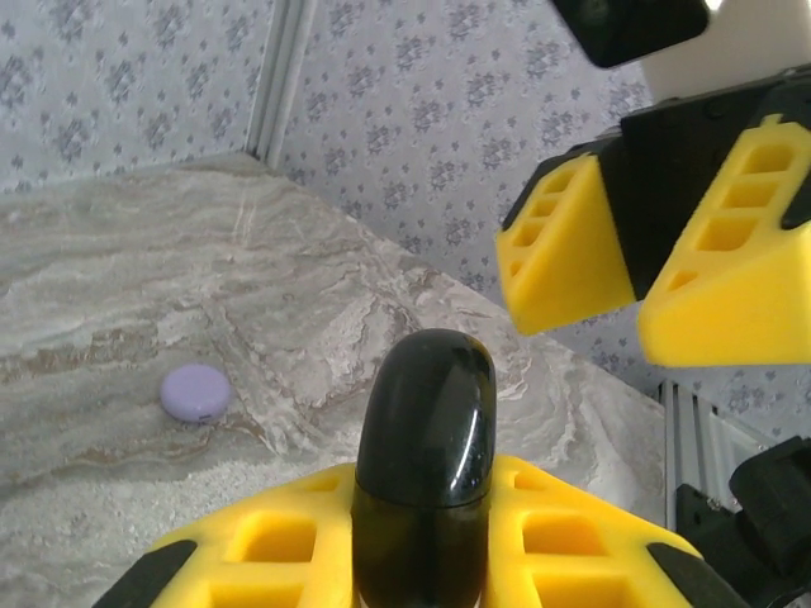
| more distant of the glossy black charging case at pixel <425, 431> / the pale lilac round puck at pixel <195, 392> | The pale lilac round puck. |
